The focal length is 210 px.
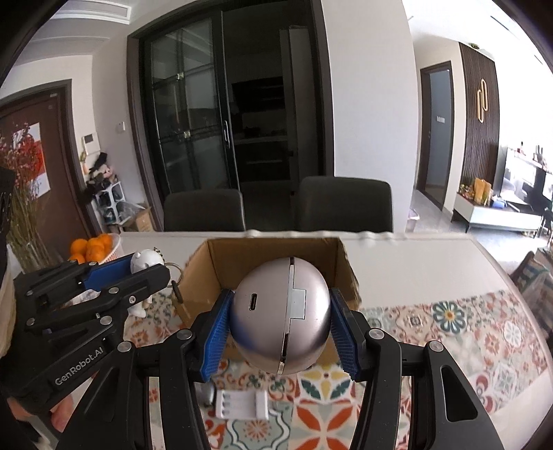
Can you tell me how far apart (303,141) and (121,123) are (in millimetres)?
1613

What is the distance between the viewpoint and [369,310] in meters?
0.39

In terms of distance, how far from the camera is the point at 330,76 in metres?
1.02

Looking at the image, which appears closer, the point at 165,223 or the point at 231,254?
the point at 231,254

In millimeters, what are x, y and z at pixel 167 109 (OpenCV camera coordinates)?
(-921, -1058, 1331)

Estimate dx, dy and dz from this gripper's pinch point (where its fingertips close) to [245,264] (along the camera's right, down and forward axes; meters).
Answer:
(-0.064, 0.010, 0.256)

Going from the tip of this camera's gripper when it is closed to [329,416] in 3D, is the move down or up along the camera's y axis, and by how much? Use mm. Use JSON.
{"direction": "down", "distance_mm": 220}

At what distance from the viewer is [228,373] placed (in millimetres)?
297

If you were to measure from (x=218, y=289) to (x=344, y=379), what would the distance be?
292 mm

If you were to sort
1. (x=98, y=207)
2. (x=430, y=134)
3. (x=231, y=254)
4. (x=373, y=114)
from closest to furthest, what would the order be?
(x=231, y=254) < (x=373, y=114) < (x=98, y=207) < (x=430, y=134)

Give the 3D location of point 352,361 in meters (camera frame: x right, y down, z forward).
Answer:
(0.027, 0.046, 0.067)

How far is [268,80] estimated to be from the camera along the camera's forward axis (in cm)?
270.0

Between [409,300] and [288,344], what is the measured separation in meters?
0.42

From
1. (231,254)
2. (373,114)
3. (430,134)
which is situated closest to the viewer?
(231,254)

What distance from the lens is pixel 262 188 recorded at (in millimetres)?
3323

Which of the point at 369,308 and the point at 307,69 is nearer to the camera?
the point at 369,308

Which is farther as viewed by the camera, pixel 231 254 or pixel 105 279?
pixel 231 254

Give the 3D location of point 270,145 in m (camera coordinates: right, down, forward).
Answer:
(-0.150, -1.467, 3.160)

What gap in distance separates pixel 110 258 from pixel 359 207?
34.86 inches

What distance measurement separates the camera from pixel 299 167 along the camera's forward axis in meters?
1.61

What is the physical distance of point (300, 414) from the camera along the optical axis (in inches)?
9.08

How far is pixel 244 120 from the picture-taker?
3.13m

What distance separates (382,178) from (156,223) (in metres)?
1.98

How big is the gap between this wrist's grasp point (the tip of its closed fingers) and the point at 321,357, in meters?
0.22

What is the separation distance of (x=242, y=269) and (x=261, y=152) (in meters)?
3.20

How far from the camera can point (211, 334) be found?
0.262 feet

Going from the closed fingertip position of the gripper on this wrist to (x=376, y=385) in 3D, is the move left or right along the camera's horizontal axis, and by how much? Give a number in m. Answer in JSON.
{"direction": "right", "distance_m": 0.029}
